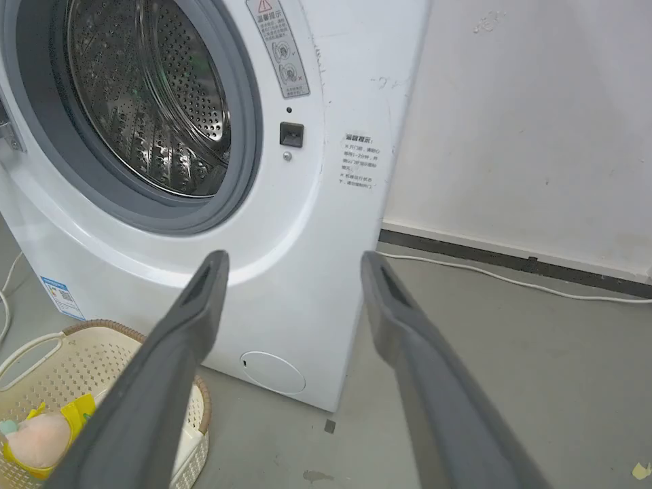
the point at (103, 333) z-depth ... 0.507 m
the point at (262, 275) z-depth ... 0.402 m
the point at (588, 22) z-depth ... 0.605 m
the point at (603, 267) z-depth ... 0.862 m
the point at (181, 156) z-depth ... 0.468 m
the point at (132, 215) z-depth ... 0.435 m
